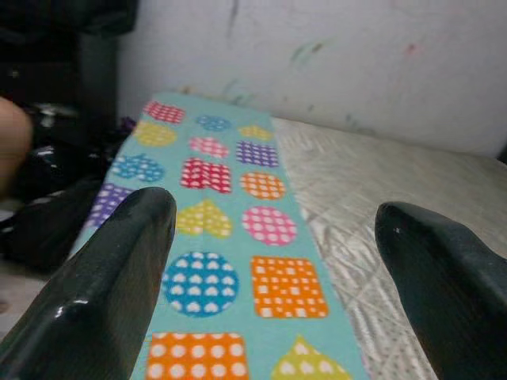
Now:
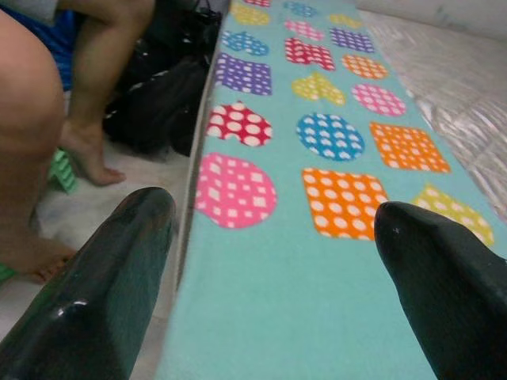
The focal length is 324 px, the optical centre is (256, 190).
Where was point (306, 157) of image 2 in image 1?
[164, 317]
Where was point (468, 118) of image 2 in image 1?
[360, 237]
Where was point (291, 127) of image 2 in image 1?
hidden
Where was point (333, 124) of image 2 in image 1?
[208, 265]
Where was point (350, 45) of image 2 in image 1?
[255, 160]
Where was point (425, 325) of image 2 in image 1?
on the gripper
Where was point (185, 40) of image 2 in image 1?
[92, 155]
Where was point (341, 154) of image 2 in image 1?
[207, 307]
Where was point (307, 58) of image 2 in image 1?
[202, 182]
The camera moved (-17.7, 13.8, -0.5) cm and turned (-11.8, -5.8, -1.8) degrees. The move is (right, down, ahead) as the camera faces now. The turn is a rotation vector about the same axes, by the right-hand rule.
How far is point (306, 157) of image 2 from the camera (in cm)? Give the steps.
Same point in image 1: (164, 317)
Lens distortion: small
With the camera's turn undone = (164, 317) rotated by (11.8, 5.8, 1.8) degrees = (200, 241)
Parallax in x = 200 - 306 = -106 px
Pixels from centre = 200 - 256 = -56 px
Depth = (focal length * move right - pixels from centre * move ahead) / parallax = (324 * (-17.7) - (-56) * (-0.5)) / (-106) = (-5734.8 - 28) / (-106) = -5762.8 / (-106) = 54.4 cm
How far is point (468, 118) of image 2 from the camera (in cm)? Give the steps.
Same point in image 1: (360, 237)
Lens distortion: small
With the camera's turn undone = (360, 237) rotated by (11.8, 5.8, 1.8) degrees = (396, 174)
Parallax in x = 396 - 468 = -72 px
Pixels from centre = 396 - 256 = 140 px
Depth = (focal length * move right - pixels from centre * move ahead) / parallax = (324 * (-17.7) - 140 * (-0.5)) / (-72) = (-5734.8 - (-70)) / (-72) = -5664.8 / (-72) = 78.7 cm
